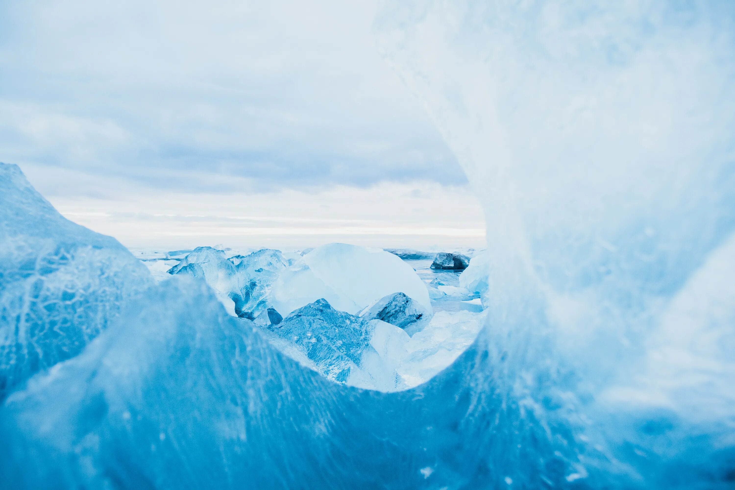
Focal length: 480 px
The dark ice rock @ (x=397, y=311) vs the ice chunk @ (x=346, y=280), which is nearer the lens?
the dark ice rock

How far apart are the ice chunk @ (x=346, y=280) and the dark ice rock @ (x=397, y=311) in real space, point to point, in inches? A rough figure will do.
28 inches

